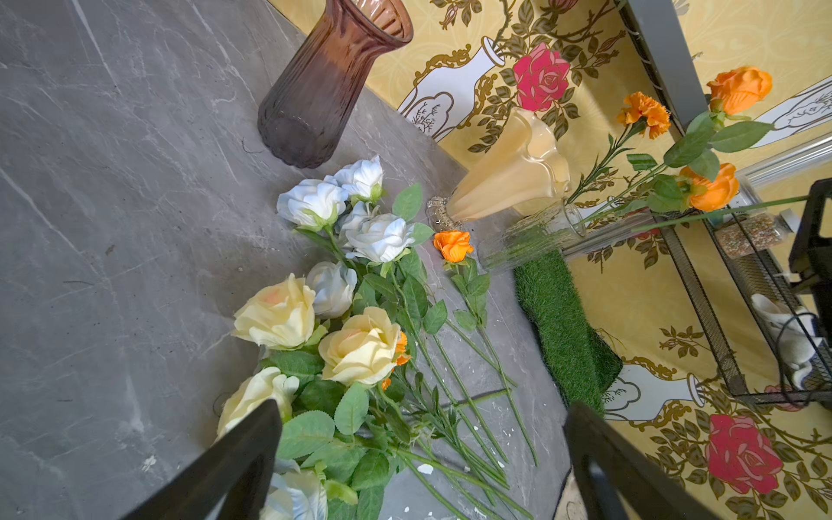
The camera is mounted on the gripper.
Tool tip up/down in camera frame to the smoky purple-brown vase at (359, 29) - Up.
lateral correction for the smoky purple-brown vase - Left by 5 cm.
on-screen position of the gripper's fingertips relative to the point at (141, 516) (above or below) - Above.
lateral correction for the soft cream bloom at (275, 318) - Left.
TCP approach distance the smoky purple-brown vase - 26 cm.
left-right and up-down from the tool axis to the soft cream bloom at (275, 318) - Left by 12 cm, down by 7 cm.
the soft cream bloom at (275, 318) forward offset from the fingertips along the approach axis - 13 cm.
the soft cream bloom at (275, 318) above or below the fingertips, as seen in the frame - Above.
